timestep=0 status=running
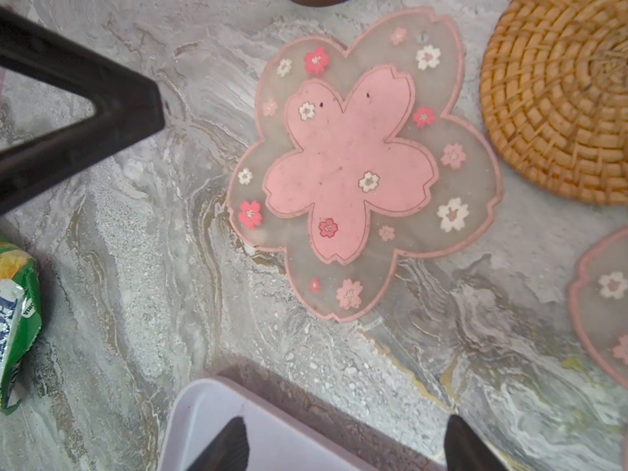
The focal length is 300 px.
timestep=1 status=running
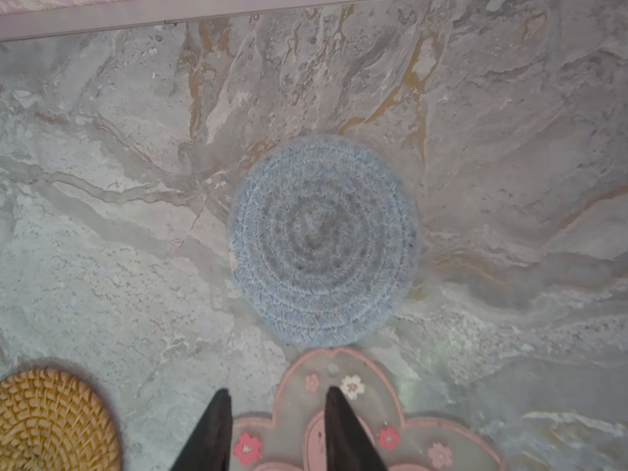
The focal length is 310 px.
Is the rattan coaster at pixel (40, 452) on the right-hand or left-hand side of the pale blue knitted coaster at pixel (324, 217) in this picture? Left
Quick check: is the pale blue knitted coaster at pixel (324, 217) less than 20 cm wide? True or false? True
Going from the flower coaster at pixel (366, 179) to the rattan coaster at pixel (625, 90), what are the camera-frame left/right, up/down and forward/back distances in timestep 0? 9.7 cm right; 2.1 cm up; 4.4 cm back
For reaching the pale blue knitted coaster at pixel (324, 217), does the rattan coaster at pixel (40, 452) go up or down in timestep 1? Up
